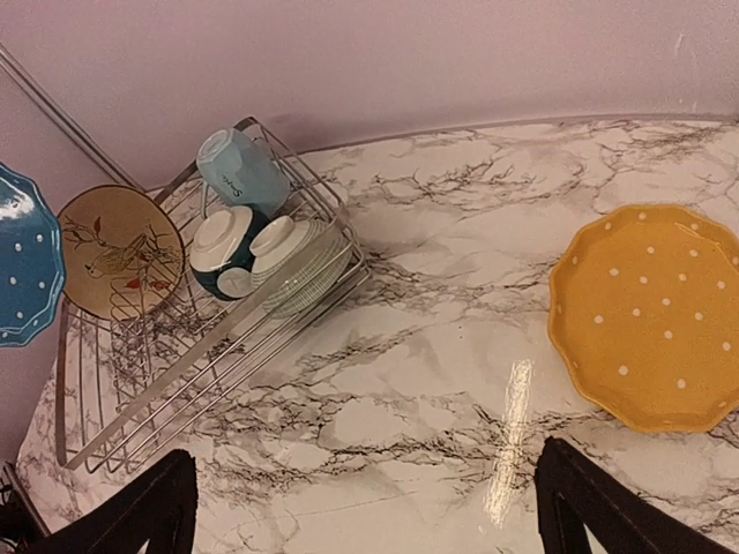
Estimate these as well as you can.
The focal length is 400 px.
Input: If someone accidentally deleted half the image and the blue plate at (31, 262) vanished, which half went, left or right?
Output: left
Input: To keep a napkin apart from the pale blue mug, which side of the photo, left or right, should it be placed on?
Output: right
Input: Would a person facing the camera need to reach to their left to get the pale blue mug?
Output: no
